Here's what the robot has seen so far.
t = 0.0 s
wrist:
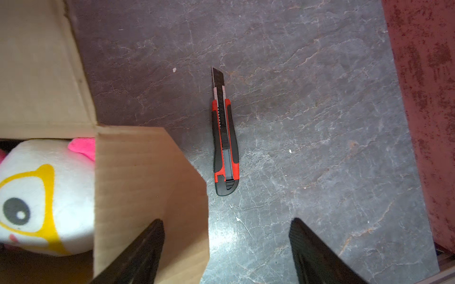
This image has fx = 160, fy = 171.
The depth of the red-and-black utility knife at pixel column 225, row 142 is 25 cm.
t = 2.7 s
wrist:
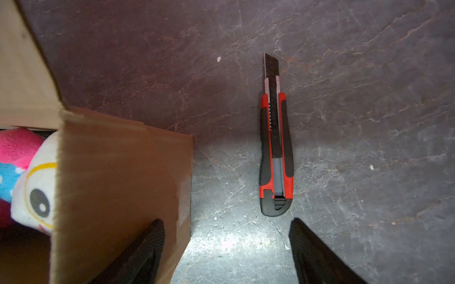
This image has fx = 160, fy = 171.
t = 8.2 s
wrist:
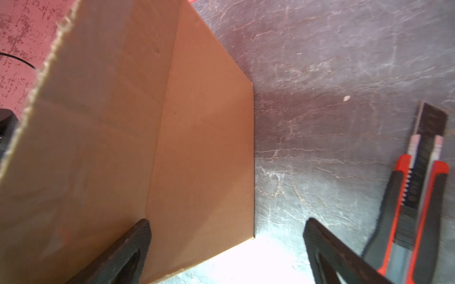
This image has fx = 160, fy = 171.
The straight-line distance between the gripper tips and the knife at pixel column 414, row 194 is 18 cm.
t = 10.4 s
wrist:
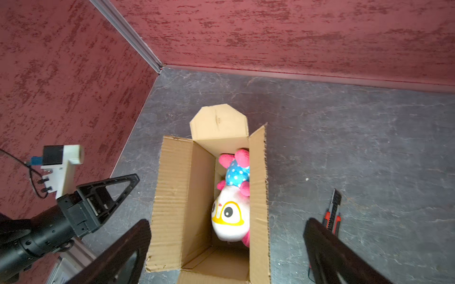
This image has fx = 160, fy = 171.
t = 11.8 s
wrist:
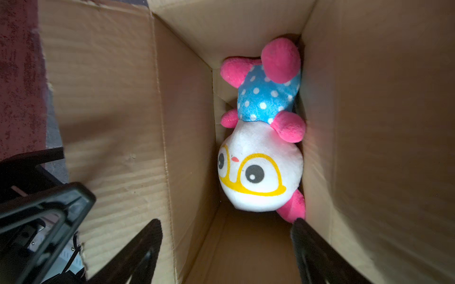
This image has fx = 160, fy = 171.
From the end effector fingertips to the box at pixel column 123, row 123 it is 10 cm.
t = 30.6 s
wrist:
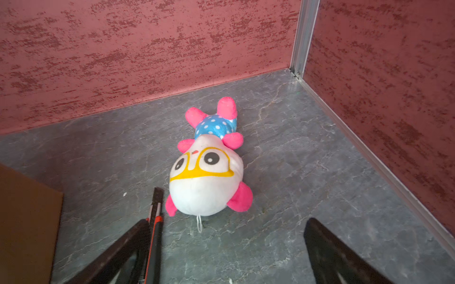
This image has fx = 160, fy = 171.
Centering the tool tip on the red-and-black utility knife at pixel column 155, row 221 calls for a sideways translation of 11 cm to the left.
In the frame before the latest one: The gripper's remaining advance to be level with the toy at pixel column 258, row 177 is 8 cm.
